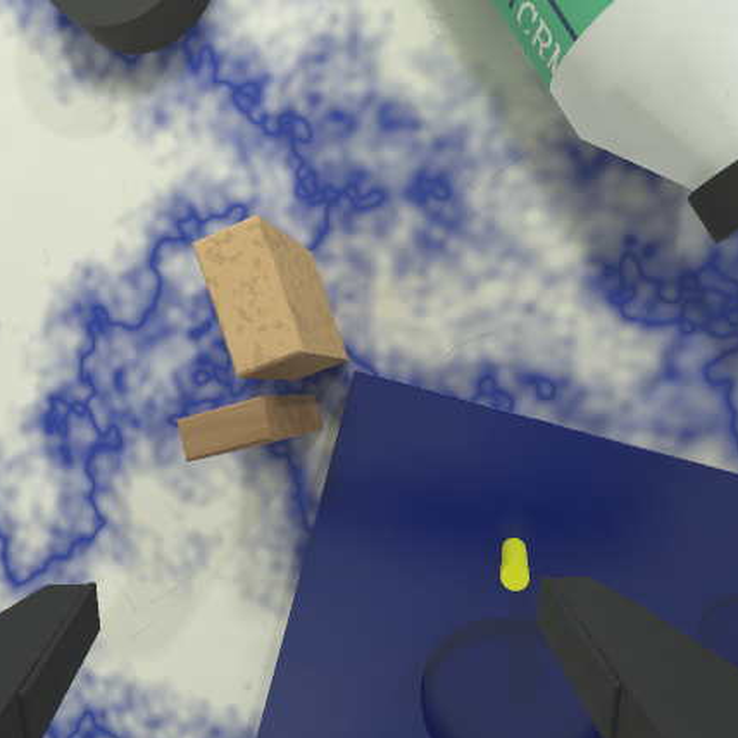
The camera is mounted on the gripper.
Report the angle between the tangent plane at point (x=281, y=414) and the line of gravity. 0°
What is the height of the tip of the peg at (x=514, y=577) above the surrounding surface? 1.2 inches
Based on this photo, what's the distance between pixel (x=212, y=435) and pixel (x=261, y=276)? 1.6 inches
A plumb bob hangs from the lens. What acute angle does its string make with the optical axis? 11°
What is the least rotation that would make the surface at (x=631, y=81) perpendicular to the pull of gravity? 50°
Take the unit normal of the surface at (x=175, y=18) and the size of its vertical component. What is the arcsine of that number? 0°
